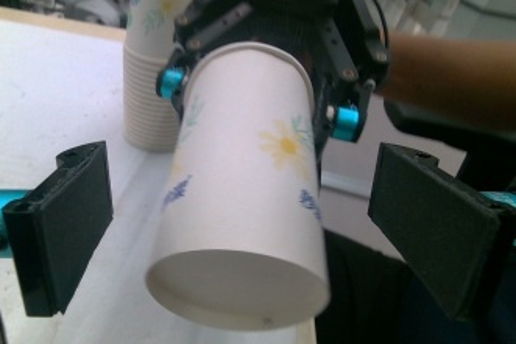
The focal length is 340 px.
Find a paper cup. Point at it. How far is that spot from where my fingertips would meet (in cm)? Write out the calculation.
Where the fingertips would meet: pixel (241, 175), depth ≈ 11.2 cm
Paper cup: pixel (236, 274), depth ≈ 9.1 cm
Forward = object depth − fingertip depth = 9.1 − 11.2 = -2.1 cm
Right of the fingertips ≈ -0.4 cm
Down from the fingertips ≈ 2.5 cm
Straight-line distance = √(forward² + right² + down²) = √((-2.1)² + (-0.4)² + 2.5²) = 3.3 cm
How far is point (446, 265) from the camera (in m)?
0.073
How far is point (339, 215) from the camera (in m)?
1.113
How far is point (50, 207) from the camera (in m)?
0.070
